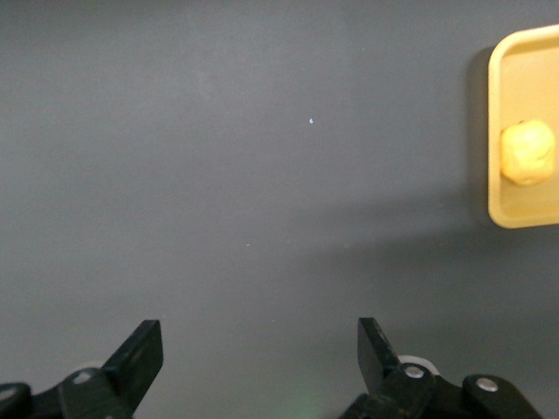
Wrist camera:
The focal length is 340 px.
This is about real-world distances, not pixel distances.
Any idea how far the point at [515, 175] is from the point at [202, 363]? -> 59.6 centimeters.
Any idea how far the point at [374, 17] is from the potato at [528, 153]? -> 27.4 centimeters.
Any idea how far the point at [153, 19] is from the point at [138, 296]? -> 44.8 centimeters.
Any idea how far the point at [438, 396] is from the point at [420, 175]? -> 45.5 centimeters.
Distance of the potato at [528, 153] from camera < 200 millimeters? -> No.
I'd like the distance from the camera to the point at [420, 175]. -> 51.0 centimeters.
